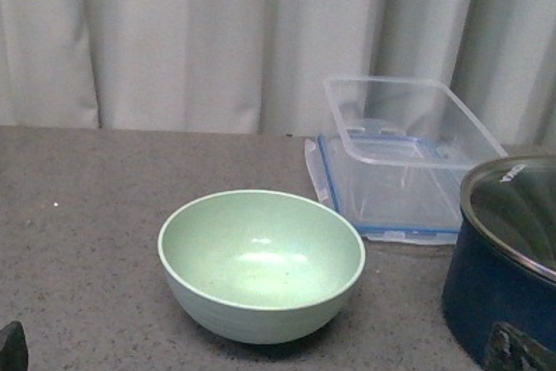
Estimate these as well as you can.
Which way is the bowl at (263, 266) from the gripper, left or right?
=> right
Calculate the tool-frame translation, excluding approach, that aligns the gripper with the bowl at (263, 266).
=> right: 3.9 cm and down: 17.9 cm
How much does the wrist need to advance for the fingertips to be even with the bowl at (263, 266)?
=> 27.0 cm
